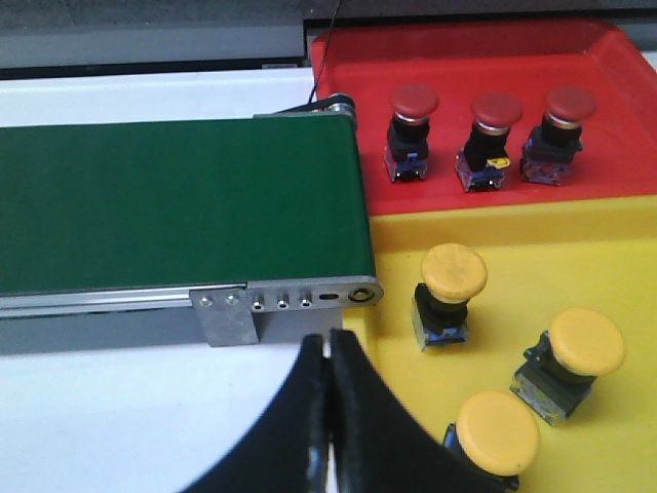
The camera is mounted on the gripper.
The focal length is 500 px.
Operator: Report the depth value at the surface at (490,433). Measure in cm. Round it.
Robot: Around 23 cm.
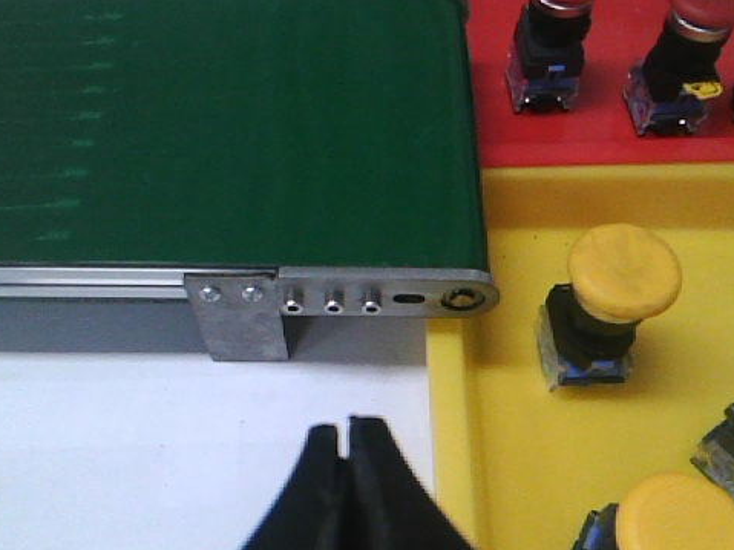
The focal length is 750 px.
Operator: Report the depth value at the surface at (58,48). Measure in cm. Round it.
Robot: Around 32 cm.
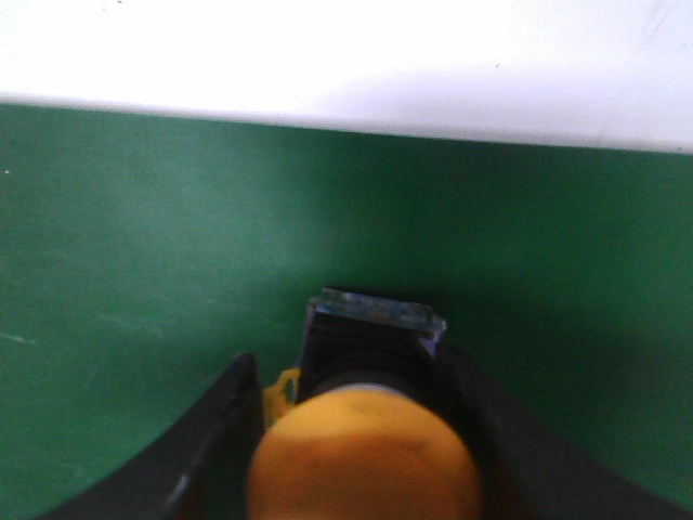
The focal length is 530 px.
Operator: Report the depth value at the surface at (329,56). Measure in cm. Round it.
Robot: Around 21 cm.
